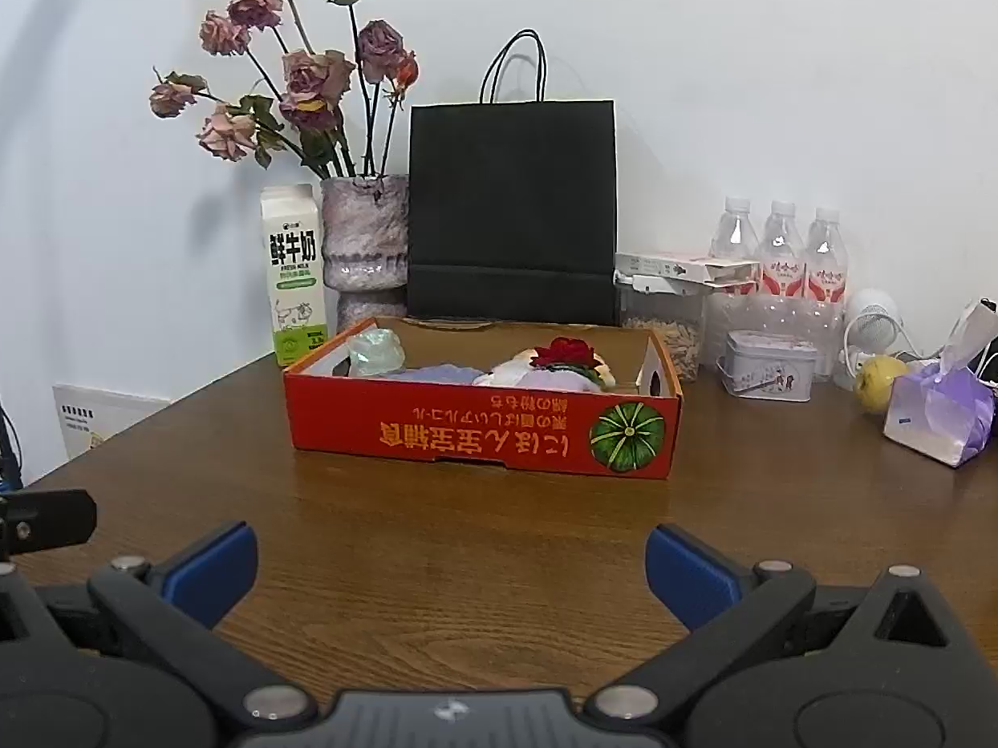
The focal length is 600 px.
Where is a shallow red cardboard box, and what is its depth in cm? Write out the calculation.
Pixel: (618, 432)
Edges: (284, 381), (681, 406)
Span in the image = √((681 − 284)² + (406 − 381)²) = 398 px
Actual span ≈ 32.9 cm
Distance = focal length × actual span ÷ span in the image = 600 × 32.9 ÷ 398 = 49.6 cm
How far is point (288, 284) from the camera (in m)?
0.749
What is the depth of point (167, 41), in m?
0.863
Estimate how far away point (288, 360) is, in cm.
77.9
